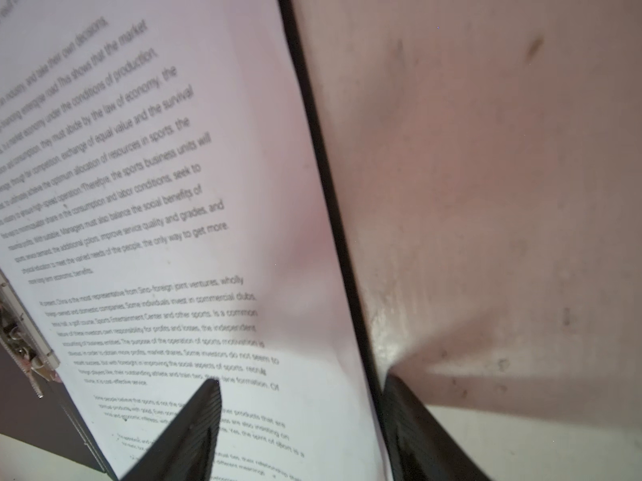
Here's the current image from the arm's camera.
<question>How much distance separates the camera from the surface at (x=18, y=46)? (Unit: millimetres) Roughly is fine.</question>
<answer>Maybe 83 millimetres.</answer>
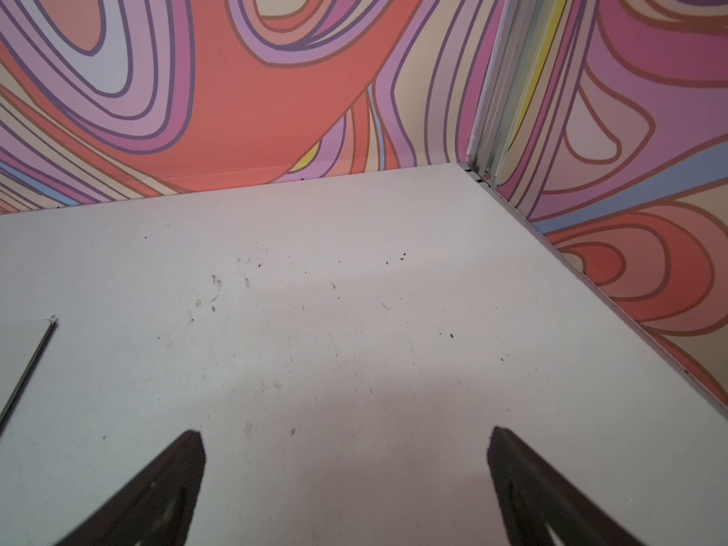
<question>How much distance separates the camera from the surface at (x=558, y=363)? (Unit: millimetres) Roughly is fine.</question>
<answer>Maybe 211 millimetres.</answer>
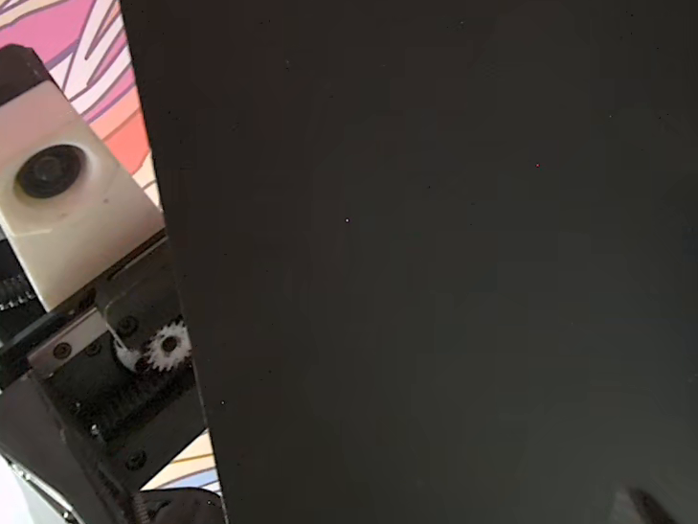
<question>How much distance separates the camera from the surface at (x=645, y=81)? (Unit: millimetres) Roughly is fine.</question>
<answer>Maybe 194 millimetres.</answer>
